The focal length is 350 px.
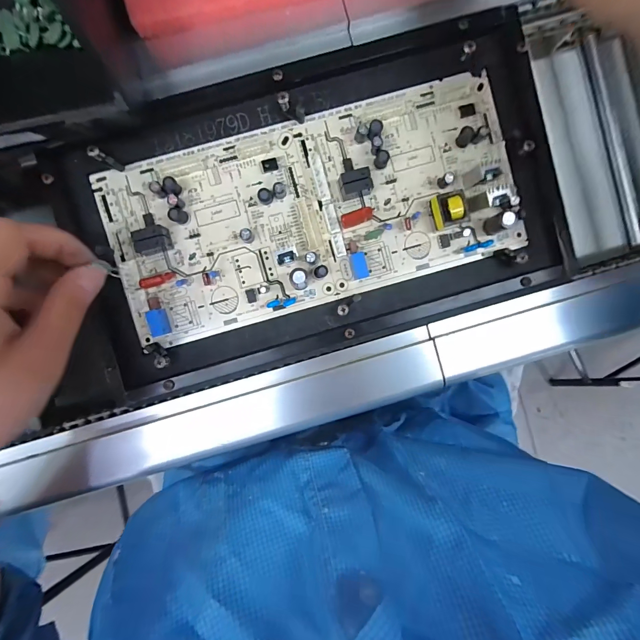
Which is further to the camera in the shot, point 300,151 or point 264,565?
point 300,151

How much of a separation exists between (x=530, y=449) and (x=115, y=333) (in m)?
1.16

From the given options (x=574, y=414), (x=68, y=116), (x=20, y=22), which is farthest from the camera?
(x=574, y=414)

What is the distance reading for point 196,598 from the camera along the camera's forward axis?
0.634ft

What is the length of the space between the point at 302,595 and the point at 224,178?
0.856 feet

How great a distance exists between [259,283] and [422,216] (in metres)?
0.13

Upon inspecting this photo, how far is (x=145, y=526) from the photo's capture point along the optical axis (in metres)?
0.23

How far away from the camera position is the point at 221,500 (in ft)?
0.77

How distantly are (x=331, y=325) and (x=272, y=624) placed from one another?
17.4 centimetres

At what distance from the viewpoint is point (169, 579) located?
0.20 meters

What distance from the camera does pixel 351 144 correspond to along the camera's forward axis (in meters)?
0.25

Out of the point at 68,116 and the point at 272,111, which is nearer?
the point at 68,116

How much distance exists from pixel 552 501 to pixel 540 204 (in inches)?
7.81

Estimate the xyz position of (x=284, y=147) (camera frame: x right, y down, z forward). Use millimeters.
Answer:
(-25, -123, 247)

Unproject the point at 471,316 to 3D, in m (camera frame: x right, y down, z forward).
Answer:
(0.206, -0.004, 0.474)

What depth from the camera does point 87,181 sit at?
0.24 meters

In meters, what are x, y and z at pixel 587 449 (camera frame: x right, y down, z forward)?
(0.739, 0.359, 0.964)

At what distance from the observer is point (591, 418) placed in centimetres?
94.8

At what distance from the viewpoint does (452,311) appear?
25.3cm

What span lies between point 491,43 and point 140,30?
0.765 ft

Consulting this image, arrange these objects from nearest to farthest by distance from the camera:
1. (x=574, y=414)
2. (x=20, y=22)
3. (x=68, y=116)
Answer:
(x=68, y=116)
(x=20, y=22)
(x=574, y=414)

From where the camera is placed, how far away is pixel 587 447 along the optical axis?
3.166ft

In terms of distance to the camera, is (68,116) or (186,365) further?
(186,365)
